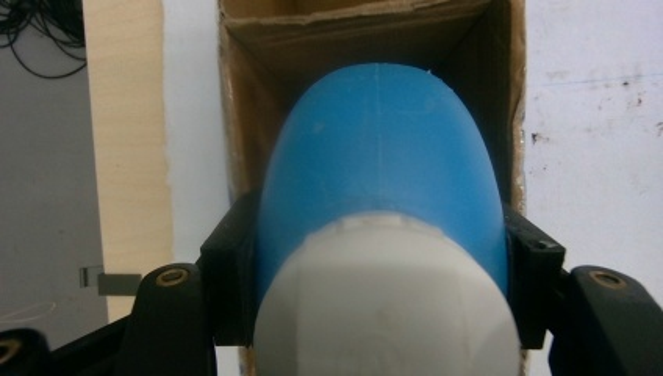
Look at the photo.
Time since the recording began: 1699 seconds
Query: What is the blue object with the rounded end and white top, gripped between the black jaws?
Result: It looks like a plastic bottle with a cap.
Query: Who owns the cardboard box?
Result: Can't tell from the photo.
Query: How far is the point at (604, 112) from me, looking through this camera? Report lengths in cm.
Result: around 25.7 cm
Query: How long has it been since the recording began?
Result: 1699 seconds
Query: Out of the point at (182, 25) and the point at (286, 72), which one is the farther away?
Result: the point at (182, 25)
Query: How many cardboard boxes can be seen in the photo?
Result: There is one cardboard box.
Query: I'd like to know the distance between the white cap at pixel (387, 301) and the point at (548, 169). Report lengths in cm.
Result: around 26.4 cm
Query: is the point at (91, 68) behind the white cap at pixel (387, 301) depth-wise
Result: yes
